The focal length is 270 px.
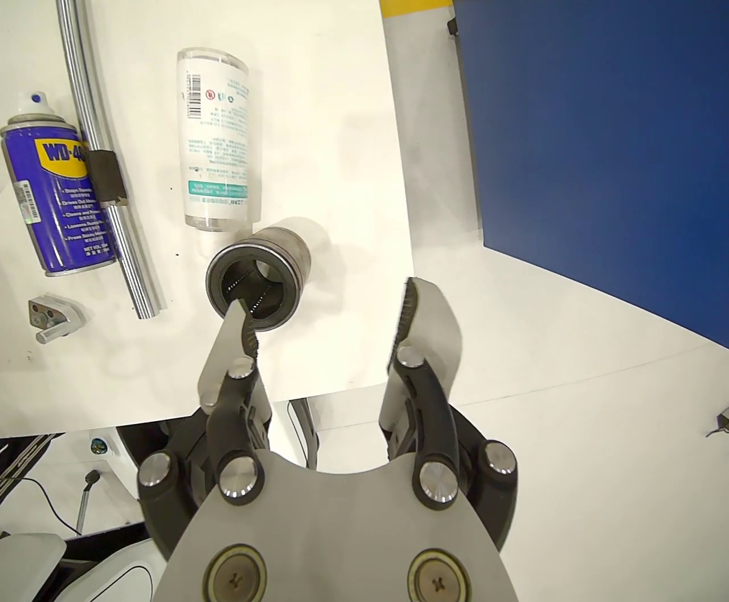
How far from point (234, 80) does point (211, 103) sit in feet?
0.063

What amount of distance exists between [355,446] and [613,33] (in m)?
1.268

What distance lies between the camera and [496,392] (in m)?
1.036

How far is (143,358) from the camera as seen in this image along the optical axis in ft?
0.808

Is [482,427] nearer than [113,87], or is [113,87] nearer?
[113,87]

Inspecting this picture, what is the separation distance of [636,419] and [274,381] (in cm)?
168.9

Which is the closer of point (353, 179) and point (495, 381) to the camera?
point (353, 179)

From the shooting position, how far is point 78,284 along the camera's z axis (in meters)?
0.222

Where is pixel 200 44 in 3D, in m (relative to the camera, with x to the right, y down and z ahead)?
(-0.093, -0.159, 0.166)

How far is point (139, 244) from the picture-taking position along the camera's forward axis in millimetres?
210

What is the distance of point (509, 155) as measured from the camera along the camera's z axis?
55.7 cm

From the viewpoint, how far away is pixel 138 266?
0.206 meters

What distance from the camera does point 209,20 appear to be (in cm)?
16.1

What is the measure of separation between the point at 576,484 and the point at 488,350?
96.0cm

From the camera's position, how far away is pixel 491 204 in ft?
2.346

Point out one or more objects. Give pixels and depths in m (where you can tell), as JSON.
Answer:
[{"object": "blue panel", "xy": [597, 113], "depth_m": 0.332}, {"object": "cylinder", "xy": [260, 278]}]

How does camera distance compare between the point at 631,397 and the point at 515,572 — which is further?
the point at 515,572

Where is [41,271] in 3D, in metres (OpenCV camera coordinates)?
(-0.254, -0.019, 0.218)
